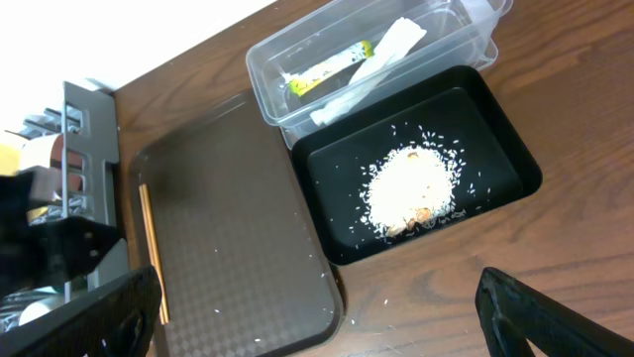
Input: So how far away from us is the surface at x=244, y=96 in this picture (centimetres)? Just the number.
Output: 55.1
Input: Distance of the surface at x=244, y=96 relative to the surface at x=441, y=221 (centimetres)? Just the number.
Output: 37.1
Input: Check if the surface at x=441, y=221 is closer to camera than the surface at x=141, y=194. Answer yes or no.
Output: Yes.
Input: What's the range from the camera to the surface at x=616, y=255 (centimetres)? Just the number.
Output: 34.9
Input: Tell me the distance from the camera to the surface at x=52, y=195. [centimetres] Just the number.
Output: 37.2
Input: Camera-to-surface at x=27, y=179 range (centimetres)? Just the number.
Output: 33.9
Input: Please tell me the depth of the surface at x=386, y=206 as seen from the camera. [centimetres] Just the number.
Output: 43.6
